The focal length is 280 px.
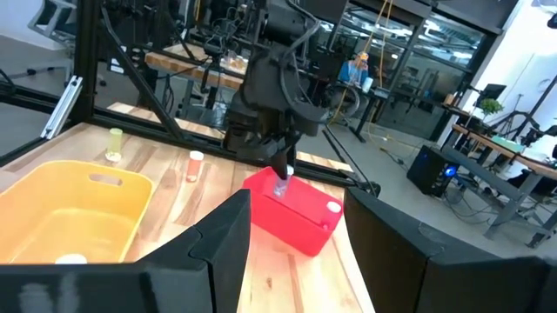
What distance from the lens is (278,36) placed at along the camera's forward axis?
0.405 m

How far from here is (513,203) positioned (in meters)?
2.691

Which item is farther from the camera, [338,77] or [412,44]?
[412,44]

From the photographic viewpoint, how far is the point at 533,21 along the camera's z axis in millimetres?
4542

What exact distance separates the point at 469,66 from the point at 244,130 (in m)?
5.774

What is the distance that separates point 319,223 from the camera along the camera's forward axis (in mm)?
582

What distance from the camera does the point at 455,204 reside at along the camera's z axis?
3.264 m

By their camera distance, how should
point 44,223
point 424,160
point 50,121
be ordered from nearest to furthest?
point 44,223, point 50,121, point 424,160

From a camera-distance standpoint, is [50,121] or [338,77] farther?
[338,77]

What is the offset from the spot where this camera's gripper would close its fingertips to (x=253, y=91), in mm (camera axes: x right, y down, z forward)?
(-41, -99, 260)

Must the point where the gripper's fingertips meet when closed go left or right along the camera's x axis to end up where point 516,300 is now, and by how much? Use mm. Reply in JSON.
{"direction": "right", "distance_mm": 25}

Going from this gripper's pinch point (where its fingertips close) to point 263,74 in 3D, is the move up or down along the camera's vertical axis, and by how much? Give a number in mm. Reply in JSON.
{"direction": "up", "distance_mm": 119}

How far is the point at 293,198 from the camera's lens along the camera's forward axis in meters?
0.597

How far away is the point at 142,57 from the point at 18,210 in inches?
57.65

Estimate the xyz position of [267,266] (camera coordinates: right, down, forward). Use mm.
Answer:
(-15, 176, 444)

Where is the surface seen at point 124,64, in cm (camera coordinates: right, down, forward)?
(-33.7, -19.6, 62.0)

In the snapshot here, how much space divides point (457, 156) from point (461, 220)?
79.4 cm

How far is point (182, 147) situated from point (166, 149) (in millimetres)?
43

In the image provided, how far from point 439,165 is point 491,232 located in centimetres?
82.1

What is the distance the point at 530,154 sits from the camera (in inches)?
109.94

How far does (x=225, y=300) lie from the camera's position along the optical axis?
7.2 cm

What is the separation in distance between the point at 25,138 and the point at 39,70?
317.9cm

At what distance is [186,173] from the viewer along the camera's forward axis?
60.8cm

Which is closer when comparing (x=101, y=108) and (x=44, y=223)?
(x=44, y=223)

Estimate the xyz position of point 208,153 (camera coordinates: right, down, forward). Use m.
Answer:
(-0.174, -0.002, 0.719)

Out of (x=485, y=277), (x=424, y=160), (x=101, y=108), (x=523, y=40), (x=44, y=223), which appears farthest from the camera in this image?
(x=523, y=40)

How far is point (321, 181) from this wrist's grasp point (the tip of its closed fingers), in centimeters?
68.0
